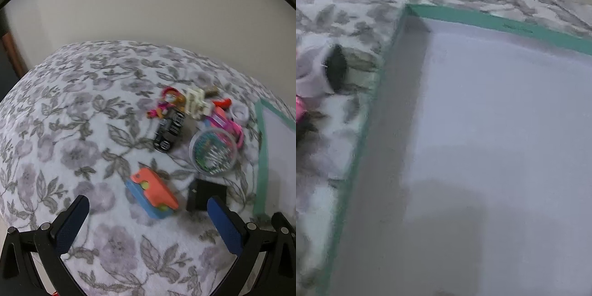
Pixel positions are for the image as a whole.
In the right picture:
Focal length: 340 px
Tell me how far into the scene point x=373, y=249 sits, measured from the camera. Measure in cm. The depth is 18 centimeters.
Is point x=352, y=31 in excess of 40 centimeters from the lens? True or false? false
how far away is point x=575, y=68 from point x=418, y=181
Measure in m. It comes to 0.22 meters.
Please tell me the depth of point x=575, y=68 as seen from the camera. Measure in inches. Its depth is about 13 inches.
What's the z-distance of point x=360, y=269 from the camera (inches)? About 7 inches.
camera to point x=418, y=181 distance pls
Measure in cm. I'd estimate 22 centimeters.
